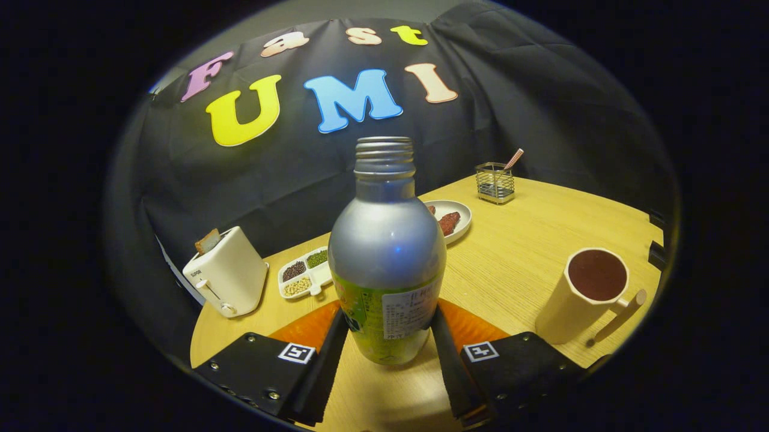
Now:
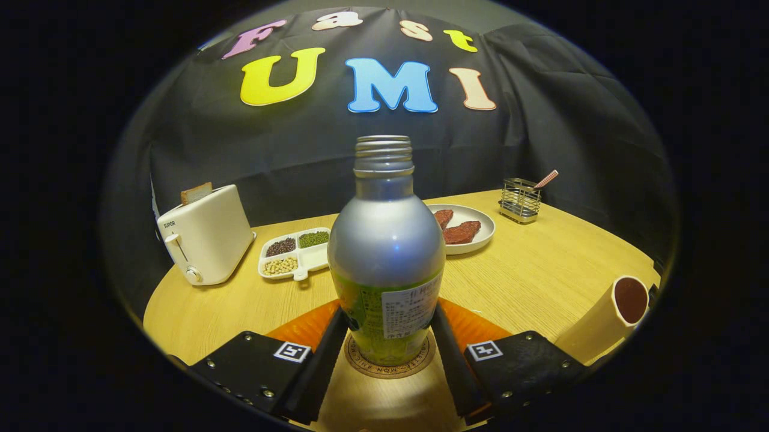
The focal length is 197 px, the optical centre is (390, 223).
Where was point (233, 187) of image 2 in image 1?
[238, 228]
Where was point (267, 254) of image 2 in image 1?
[283, 279]
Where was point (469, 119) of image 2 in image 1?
[434, 113]
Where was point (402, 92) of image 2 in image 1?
[366, 102]
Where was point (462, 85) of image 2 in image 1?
[421, 81]
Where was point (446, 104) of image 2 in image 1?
[409, 104]
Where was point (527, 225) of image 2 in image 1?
[506, 205]
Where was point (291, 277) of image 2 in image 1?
[308, 294]
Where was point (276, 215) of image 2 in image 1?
[280, 243]
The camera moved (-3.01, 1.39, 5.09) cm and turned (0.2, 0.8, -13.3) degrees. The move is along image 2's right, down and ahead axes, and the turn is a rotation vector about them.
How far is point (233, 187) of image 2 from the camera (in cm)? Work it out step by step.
Match in image 1: (238, 228)
Lens distortion: too large to triangulate
Depth ≈ 30.7 cm
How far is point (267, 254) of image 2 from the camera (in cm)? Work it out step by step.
Match in image 1: (283, 279)
Lens distortion: too large to triangulate
Depth ≈ 28.8 cm
